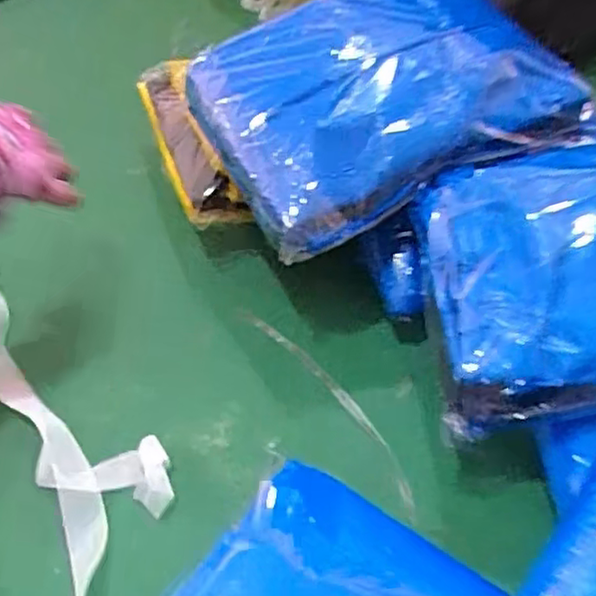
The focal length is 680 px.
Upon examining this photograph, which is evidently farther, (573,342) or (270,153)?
(270,153)

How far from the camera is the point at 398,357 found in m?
0.642

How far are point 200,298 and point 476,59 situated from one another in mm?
333

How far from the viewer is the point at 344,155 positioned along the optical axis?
22.65 inches

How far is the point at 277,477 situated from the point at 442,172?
0.296 metres

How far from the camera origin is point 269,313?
67.3 centimetres

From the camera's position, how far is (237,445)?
0.561 m

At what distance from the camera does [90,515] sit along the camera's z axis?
1.690 feet

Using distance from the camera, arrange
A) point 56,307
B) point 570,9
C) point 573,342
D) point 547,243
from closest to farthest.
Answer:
point 573,342
point 547,243
point 56,307
point 570,9

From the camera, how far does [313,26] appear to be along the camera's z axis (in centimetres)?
63.8

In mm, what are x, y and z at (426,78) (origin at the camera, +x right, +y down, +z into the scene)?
(112, -191, 598)

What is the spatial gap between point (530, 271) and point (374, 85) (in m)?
0.209

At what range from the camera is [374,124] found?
57.1 cm

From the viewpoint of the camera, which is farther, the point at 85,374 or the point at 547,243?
the point at 85,374

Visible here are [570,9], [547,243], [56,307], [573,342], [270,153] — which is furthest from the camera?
[570,9]

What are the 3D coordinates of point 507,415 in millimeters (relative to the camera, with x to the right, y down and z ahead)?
(149, 84, 478)

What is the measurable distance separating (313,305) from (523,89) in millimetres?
273

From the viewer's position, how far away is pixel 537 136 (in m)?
0.607

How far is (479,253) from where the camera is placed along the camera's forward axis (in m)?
0.514

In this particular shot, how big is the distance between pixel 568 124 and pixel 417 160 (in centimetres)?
14.6

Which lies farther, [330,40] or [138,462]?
[330,40]

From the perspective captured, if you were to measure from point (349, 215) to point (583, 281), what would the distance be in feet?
0.638

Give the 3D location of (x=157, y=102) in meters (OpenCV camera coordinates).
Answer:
(-0.161, -0.224, 0.796)
